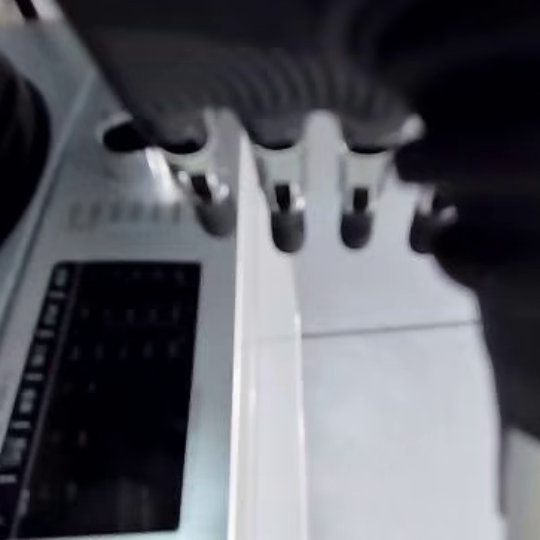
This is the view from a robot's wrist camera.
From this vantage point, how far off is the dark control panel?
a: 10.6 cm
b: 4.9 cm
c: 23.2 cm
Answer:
c
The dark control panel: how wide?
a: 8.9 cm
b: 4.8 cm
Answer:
a
